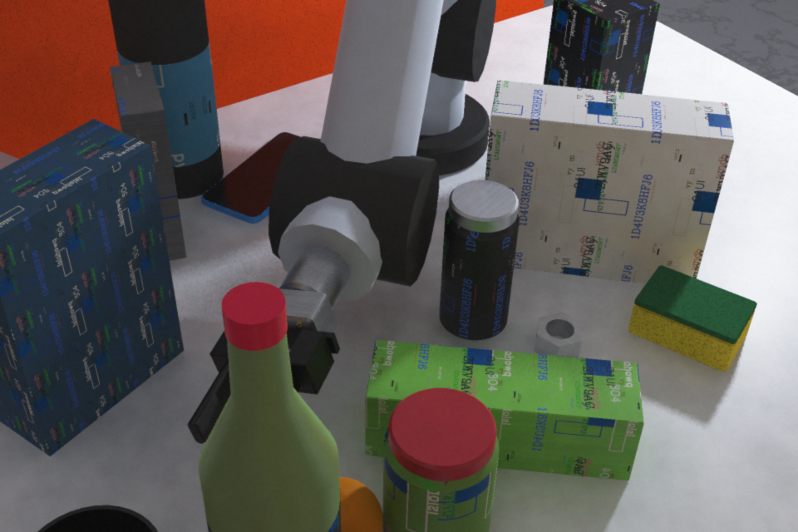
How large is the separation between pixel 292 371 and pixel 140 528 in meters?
0.15

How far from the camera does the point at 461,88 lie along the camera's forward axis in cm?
107.0

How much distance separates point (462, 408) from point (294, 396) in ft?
0.63

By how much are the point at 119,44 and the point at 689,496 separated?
64.3 cm

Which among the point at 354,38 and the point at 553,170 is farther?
the point at 553,170

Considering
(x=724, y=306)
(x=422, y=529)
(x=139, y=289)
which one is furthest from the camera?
(x=724, y=306)

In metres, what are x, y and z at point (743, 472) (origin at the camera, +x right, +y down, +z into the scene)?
(0.268, 0.160, 0.785)

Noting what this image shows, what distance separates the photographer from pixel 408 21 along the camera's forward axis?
83.4 cm

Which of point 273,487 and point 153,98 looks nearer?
point 273,487

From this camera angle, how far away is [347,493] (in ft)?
2.28

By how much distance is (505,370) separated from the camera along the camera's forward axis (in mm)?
772

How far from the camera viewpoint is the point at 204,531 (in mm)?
734

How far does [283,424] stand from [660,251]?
0.52 meters

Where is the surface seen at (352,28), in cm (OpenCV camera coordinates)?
(-3.8, -19.7, 84.1)

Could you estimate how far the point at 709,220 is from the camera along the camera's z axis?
0.90 m

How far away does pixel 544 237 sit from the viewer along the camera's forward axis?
94.0 centimetres

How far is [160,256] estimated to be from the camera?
0.80 m
